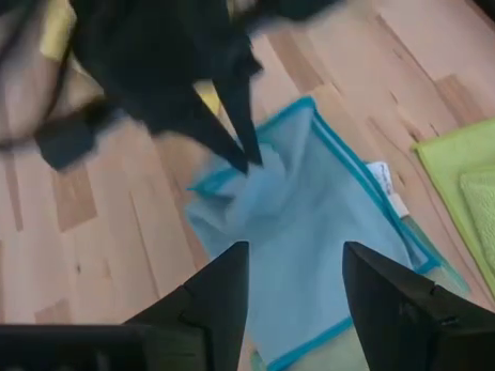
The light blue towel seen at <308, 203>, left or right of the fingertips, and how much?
1.3 inches to the right

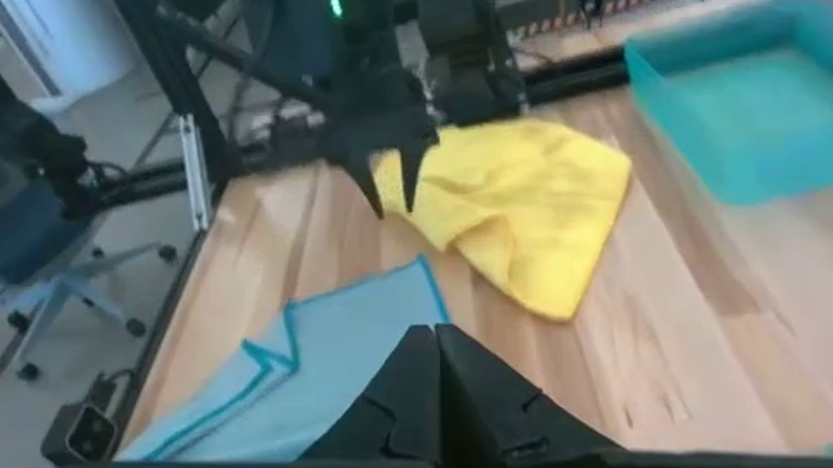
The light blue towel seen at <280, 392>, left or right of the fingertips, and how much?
3.5 inches to the left

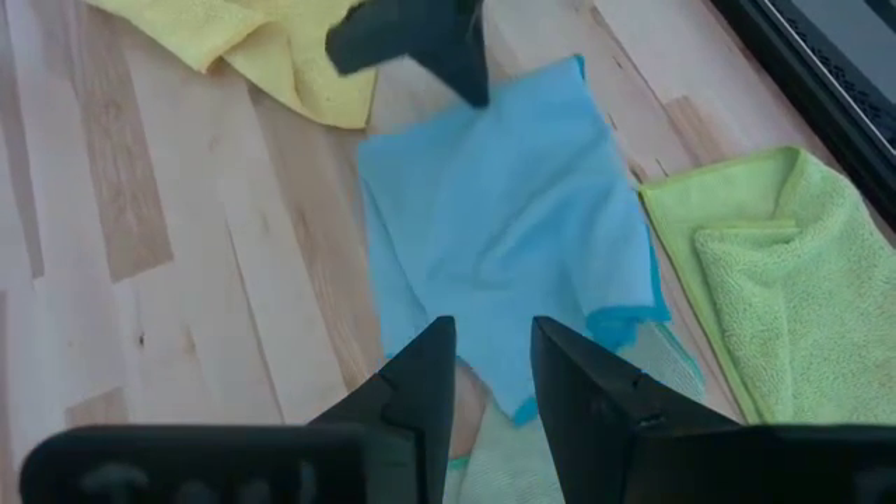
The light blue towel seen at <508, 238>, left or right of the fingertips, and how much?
1.2 inches to the right

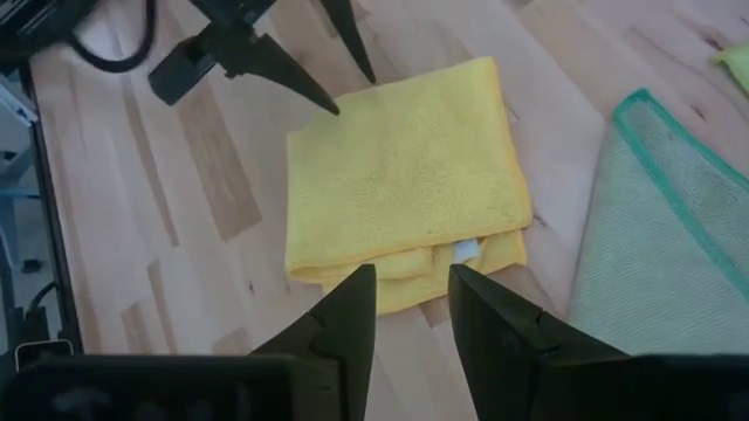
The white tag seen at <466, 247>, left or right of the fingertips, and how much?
2.0 inches to the right

